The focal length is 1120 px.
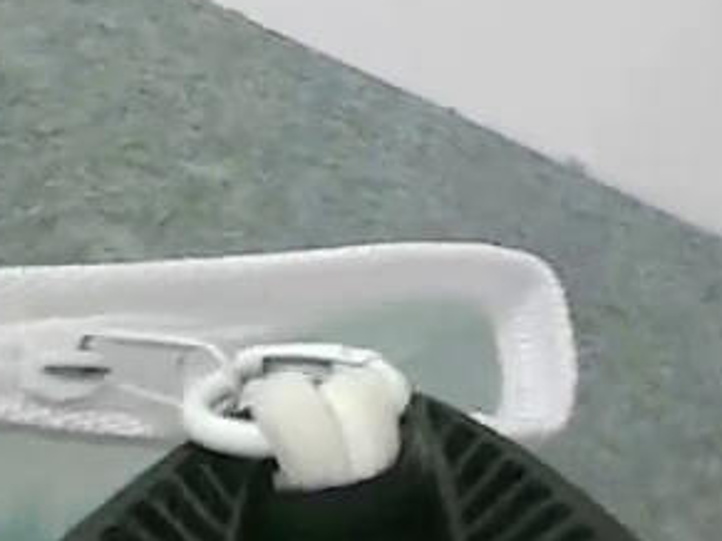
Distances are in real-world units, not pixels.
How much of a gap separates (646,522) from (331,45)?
1.088 ft

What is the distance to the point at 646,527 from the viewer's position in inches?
17.08

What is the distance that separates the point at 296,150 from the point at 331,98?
0.194 ft

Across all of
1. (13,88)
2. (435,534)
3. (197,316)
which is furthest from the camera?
(13,88)

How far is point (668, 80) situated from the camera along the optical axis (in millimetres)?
584

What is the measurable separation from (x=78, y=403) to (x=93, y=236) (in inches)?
13.33

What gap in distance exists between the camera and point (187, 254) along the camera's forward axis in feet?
1.56

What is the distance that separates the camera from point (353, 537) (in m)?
0.11

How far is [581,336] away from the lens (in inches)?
20.15

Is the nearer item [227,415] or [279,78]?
[227,415]

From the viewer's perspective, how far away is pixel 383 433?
0.12 meters

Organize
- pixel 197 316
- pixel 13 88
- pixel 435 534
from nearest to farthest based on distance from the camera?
pixel 435 534 → pixel 197 316 → pixel 13 88

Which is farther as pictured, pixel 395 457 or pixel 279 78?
pixel 279 78

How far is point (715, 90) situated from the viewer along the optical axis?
578mm

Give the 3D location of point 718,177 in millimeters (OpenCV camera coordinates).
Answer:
(198, -51, 605)

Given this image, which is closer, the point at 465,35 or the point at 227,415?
the point at 227,415

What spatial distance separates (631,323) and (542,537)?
0.44m

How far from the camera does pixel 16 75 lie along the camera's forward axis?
0.54 meters

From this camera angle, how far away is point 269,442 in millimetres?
116

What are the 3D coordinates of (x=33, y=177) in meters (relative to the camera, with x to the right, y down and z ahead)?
(-0.138, -0.040, 0.484)

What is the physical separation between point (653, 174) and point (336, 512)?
0.54 metres

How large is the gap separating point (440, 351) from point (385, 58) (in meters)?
0.49

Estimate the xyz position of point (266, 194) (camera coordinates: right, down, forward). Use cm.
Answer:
(-4.3, -3.5, 52.0)
